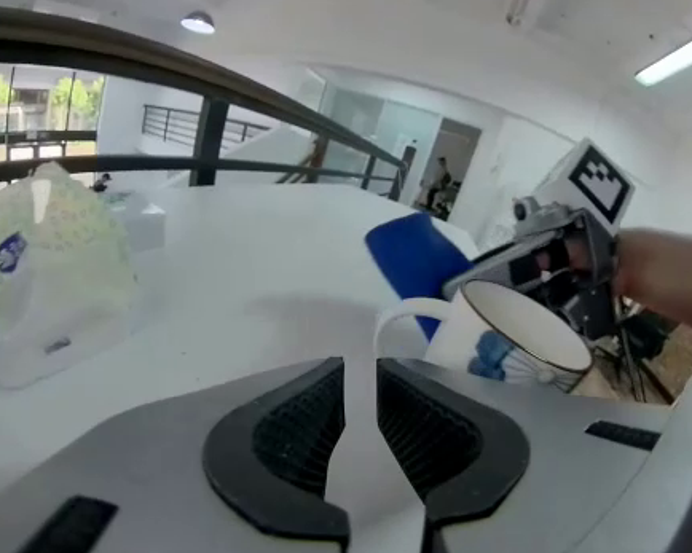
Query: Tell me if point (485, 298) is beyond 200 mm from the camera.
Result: No.
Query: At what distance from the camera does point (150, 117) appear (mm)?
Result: About 3506 mm.
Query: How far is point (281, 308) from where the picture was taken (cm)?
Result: Its depth is about 22.2 cm.
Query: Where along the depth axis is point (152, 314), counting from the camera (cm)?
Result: 15.4 cm, roughly.
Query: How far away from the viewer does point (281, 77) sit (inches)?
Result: Point (281, 77) sits about 125.5 in away.
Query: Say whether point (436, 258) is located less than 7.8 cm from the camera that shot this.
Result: No.
